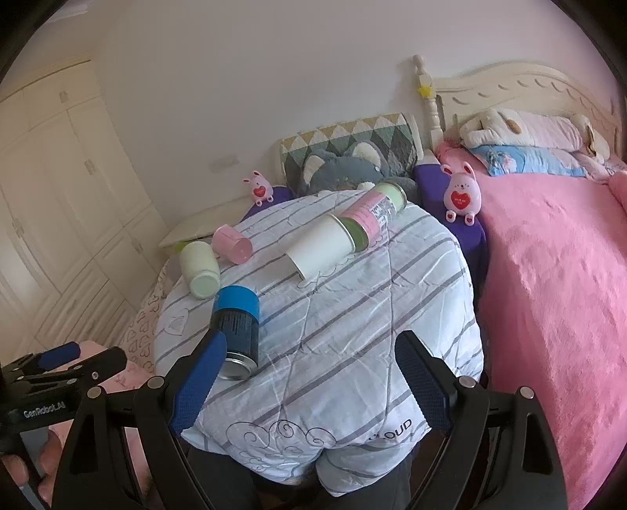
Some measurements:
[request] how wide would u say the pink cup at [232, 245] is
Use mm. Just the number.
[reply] 61
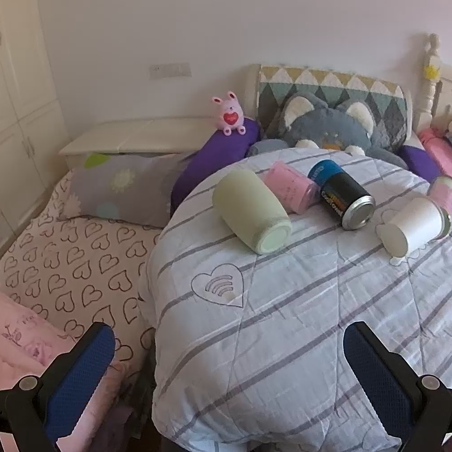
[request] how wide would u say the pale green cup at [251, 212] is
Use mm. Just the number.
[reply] 72
